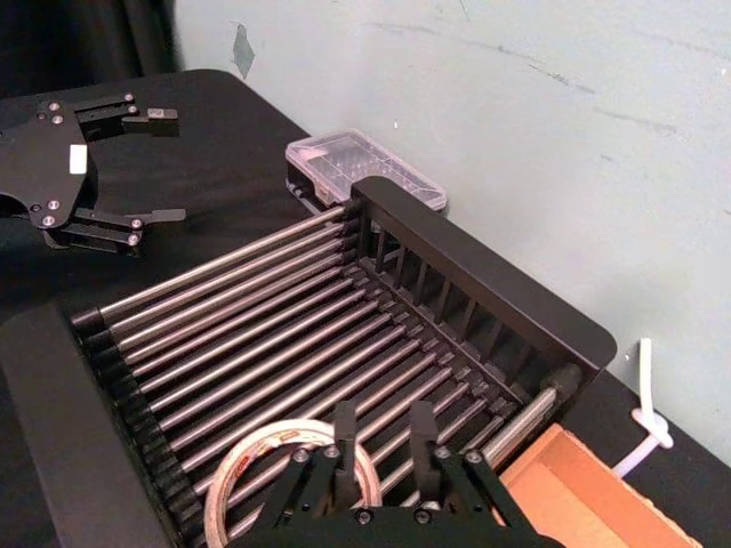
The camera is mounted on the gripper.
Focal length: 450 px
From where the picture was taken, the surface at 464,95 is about 36.6 centimeters away.
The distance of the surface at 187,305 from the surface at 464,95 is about 26.9 centimeters.
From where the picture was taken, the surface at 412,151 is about 44.2 centimeters away.
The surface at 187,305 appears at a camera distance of 30.5 centimeters.
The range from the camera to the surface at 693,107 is 24.8 centimeters.
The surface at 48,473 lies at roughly 18.3 centimeters from the camera.
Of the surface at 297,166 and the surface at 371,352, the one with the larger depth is the surface at 297,166.
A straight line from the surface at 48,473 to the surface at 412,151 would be 37.5 centimeters long.
